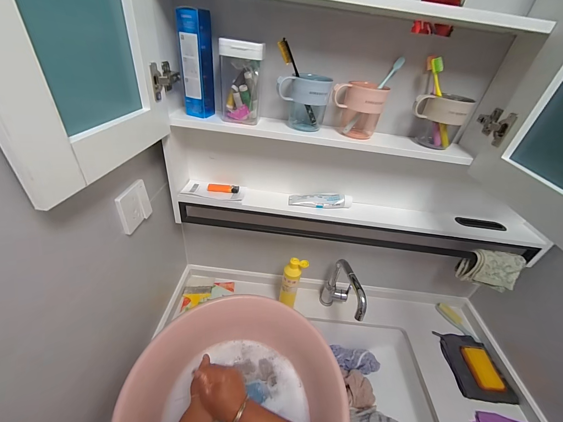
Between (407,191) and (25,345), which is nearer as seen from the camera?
(25,345)

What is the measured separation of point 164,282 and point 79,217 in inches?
16.38

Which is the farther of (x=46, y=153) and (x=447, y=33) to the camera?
(x=447, y=33)

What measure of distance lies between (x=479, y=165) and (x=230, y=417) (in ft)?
2.215

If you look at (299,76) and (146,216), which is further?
(146,216)

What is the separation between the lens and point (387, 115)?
0.577 metres

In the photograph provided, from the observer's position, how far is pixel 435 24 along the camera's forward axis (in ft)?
1.670

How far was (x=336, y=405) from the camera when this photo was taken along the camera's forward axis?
49.2cm

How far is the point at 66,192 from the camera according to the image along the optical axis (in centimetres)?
30.5

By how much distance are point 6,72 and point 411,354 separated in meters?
1.033

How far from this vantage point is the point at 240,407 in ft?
1.449

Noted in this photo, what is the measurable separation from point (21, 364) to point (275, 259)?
70.6 cm

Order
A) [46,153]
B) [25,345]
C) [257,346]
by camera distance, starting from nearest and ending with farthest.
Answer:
[46,153]
[25,345]
[257,346]

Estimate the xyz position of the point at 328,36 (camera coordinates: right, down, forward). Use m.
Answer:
(0.099, -0.367, 0.517)

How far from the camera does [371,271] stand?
104.9 cm

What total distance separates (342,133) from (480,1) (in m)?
0.327

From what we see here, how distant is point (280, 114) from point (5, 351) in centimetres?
59.3

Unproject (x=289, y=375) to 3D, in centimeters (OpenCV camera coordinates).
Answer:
(2.1, 42.5, 63.8)

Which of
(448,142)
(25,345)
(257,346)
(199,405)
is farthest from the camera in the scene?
(257,346)

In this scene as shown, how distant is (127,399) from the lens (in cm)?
45.0

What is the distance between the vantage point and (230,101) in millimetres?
527

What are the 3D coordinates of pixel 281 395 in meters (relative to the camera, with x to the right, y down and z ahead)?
(0.000, 0.446, 0.594)

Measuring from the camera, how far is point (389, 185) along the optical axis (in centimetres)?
74.4
